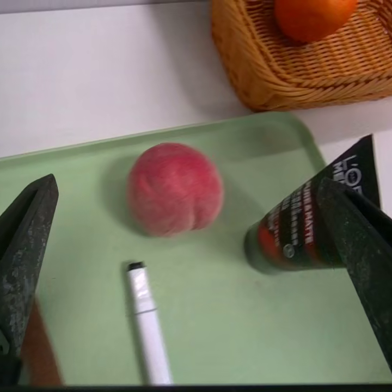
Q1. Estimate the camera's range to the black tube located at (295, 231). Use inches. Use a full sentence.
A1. The z-distance from the camera to the black tube located at (295, 231) is 9.8 inches.

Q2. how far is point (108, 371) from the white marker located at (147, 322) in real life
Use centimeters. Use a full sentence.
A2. Measured point to point, the white marker located at (147, 322) and point (108, 371) are 4.4 centimeters apart.

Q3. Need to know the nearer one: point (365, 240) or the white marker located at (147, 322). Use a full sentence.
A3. Comparing point (365, 240) and the white marker located at (147, 322), the smaller distance from the camera belongs to point (365, 240).

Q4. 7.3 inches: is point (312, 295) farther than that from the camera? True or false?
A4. True.

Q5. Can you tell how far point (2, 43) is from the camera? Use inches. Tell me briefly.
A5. From the lens, point (2, 43) is about 12.6 inches away.

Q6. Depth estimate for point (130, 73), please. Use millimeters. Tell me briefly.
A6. Point (130, 73) has a depth from the camera of 351 millimeters.

